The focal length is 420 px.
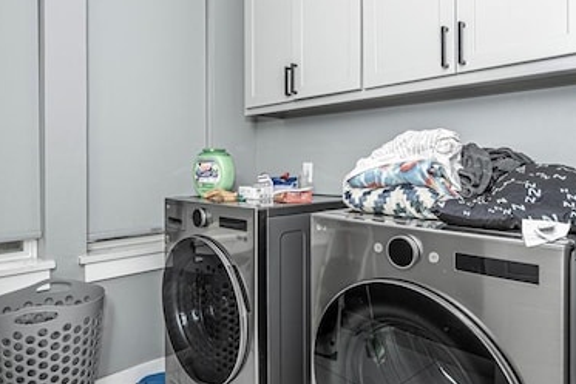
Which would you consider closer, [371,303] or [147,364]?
[371,303]

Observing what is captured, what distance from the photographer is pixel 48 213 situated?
176 centimetres

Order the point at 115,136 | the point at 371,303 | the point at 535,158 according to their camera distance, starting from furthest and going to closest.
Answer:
the point at 115,136 → the point at 535,158 → the point at 371,303

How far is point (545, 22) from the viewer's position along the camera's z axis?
1.19m

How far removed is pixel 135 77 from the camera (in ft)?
6.75

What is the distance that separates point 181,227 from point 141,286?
1.95 ft

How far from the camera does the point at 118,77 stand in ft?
6.54

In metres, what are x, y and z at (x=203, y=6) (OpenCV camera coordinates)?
(-0.49, -1.06, 2.30)

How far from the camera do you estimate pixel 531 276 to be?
0.84 metres

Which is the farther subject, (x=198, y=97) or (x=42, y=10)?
(x=198, y=97)

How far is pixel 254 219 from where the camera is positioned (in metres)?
1.41

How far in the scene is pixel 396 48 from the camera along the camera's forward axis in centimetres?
153

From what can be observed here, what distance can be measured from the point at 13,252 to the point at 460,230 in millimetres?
1756

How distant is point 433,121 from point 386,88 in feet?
0.95

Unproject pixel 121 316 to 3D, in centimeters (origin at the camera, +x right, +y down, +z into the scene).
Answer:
(-81, 60, 206)

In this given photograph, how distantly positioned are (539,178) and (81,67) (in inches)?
70.4

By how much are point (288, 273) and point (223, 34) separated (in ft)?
4.97

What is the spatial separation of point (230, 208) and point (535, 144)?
1.09 meters

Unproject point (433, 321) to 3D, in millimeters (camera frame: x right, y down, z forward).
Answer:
(325, 288, 978)

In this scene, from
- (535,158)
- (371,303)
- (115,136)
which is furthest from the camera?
(115,136)

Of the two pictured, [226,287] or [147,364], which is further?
[147,364]

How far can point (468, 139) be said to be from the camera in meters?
1.65

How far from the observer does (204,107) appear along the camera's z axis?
2.35 meters
